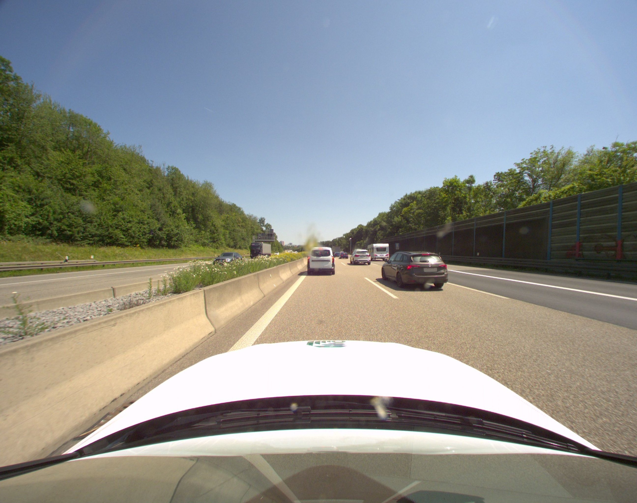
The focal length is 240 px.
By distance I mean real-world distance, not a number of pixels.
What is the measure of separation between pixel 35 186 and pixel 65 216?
11.8 feet

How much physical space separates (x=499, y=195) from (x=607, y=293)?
27.8m

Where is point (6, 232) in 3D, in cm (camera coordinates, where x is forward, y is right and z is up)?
(2192, -2915, 158)

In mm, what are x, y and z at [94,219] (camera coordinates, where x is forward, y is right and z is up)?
(29626, -28373, 3744)

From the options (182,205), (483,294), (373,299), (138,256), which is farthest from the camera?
(182,205)

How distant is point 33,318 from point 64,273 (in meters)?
22.6

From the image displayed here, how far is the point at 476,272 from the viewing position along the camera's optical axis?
16.2 metres

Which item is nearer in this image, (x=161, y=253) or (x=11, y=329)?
(x=11, y=329)

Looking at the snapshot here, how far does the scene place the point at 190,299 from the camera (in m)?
4.02

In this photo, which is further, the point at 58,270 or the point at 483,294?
the point at 58,270

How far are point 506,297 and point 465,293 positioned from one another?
1159mm

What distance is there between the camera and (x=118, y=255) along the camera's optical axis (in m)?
30.0

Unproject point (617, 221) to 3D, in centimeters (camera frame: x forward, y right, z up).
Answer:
(1266, 1566, 151)

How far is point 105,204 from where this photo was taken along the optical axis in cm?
3654

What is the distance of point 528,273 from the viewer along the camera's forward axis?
14.9 meters

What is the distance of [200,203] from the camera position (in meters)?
65.1

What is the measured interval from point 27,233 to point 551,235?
46.2m

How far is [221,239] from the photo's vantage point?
2845 inches

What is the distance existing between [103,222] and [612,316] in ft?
145

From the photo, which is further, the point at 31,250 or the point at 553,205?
the point at 31,250

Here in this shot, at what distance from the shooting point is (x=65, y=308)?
3807mm

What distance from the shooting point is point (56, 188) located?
87.4 feet

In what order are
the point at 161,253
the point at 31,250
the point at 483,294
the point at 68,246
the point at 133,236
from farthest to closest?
the point at 161,253
the point at 133,236
the point at 68,246
the point at 31,250
the point at 483,294
